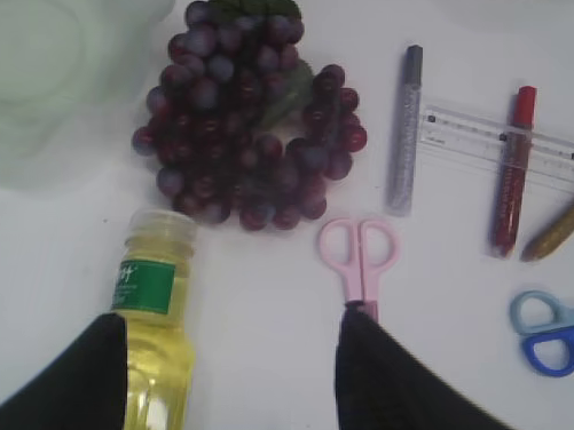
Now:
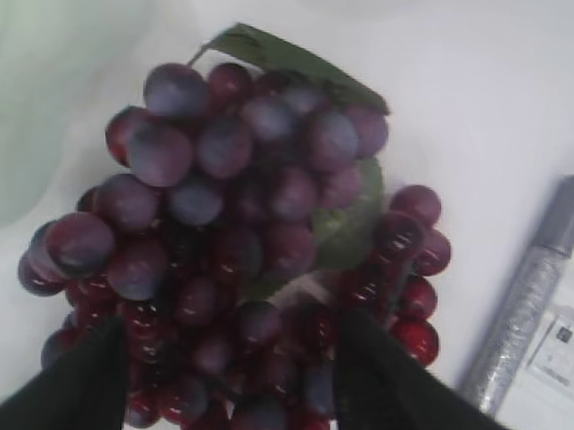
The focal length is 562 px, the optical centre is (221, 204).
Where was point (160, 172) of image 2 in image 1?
[204, 45]
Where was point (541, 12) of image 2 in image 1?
out of view
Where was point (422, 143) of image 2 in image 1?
[326, 54]
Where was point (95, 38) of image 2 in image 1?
[134, 42]
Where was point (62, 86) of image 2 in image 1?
[122, 69]
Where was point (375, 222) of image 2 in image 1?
[313, 84]
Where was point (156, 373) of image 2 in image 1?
[224, 173]
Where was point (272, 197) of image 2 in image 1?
[257, 61]
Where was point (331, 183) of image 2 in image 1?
[283, 52]
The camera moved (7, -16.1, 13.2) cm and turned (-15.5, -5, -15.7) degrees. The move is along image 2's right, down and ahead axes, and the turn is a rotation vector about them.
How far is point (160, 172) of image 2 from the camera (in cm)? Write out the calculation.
In image 1: (204, 45)
Lens distortion: small
Corrected for the turn = (204, 45) rotated by (15.5, 5, 15.7) degrees = (326, -128)
Disparity in y = -128 - 172 = -300 px
Pixels from centre = -128 - 204 = -332 px
Depth = (focal length * move down - pixels from centre * move ahead) / disparity = (562 * (-16.1) - (-332) * 13.2) / (-300) = (-9048.2 - (-4382.4)) / (-300) = -4665.8 / (-300) = 15.6 cm
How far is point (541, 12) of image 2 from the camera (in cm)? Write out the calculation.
In image 1: out of view, so can't triangulate
Depth ≈ 23.7 cm
